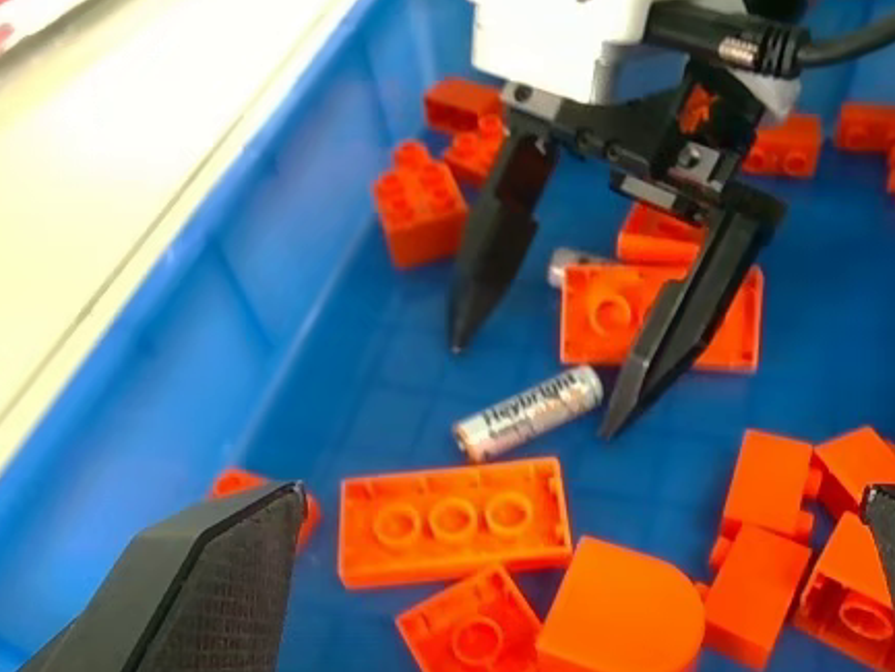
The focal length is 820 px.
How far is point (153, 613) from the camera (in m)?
0.07
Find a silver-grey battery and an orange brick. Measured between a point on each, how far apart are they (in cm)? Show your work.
Silver-grey battery: at (521, 418), depth ≈ 23.3 cm
Orange brick: at (435, 526), depth ≈ 21.1 cm
Difference in the image plane ≈ 3.7 cm
Depth difference = 23.3 − 21.1 = 2.2 cm
Distance = √(difference in the image plane² + depth difference²) = √(3.7² + 2.2²) = 4.3 cm
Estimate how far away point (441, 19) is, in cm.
32.1
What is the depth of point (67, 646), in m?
0.06
